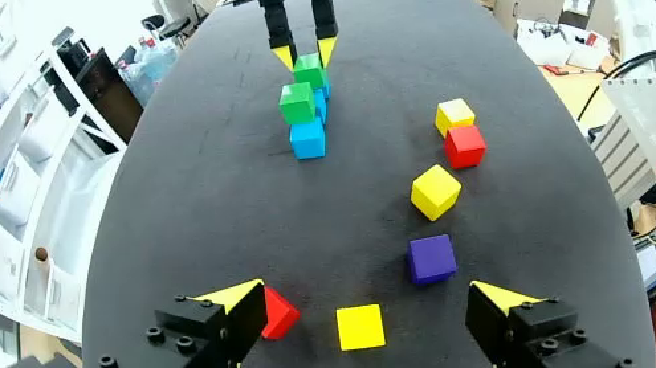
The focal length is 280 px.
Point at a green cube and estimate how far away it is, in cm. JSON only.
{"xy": [297, 97], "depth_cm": 25.3}
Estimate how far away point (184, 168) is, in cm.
29.7
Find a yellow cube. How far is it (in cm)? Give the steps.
Position in the image: (436, 189)
Opposite edges: (418, 176), (449, 206)
Size in pixels = sqrt((449 - 418)**2 + (206 - 176)**2) = 43 px
Real size ~ 3.7 cm
Distance = focal length * real size / size in pixels = 280 * 3.7 / 43 = 24.1 cm
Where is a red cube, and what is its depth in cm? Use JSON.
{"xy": [465, 147], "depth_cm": 24.6}
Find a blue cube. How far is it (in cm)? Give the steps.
Position in the image: (306, 137)
Opposite edges: (303, 123), (313, 157)
Size in pixels = sqrt((313 - 303)**2 + (157 - 123)**2) = 35 px
Real size ~ 3.6 cm
Distance = focal length * real size / size in pixels = 280 * 3.6 / 35 = 28.8 cm
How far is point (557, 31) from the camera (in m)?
1.471
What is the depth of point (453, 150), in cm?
25.4
